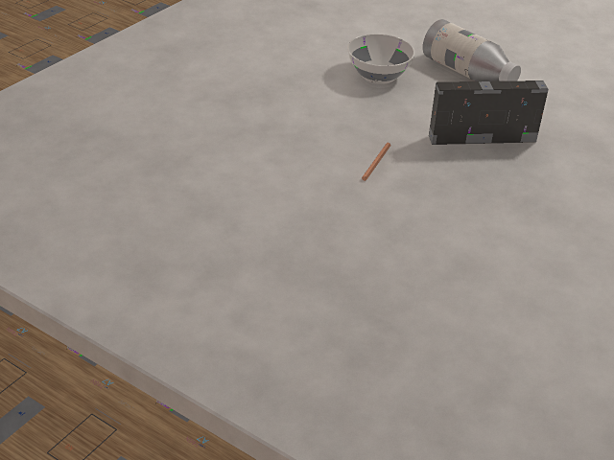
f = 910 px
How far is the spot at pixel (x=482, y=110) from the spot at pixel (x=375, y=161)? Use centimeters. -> ~14 centimeters
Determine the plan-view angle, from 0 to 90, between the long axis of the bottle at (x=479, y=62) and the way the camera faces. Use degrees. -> ~45°
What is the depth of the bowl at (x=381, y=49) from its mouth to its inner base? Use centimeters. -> ~4 centimeters
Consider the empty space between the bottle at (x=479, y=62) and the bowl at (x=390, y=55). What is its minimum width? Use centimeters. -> ~3 centimeters
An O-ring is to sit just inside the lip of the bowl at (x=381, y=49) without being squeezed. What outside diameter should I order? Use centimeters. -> ~9 centimeters
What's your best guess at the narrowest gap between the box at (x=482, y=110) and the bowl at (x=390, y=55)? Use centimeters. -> ~11 centimeters
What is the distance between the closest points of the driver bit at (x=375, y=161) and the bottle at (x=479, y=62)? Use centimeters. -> ~19 centimeters
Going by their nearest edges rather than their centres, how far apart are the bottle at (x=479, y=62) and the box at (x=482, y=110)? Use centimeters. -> ~8 centimeters
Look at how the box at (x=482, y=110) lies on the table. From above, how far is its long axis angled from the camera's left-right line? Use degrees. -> ~6°
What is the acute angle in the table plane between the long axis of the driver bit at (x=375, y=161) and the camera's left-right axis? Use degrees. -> ~65°
